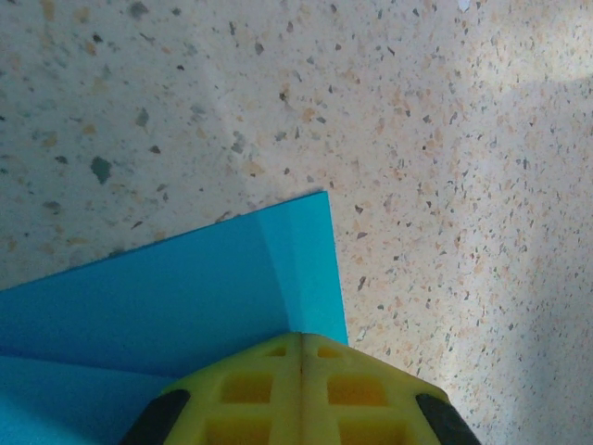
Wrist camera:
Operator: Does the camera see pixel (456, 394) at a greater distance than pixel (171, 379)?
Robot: Yes.
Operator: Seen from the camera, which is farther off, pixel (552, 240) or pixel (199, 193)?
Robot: Pixel (552, 240).
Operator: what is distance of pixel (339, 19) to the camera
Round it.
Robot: Roughly 9 cm.
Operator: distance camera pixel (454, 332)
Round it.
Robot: Roughly 14 cm.
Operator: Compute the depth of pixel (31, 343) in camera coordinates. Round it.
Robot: Roughly 6 cm.
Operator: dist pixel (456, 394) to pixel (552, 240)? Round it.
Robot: Roughly 9 cm.
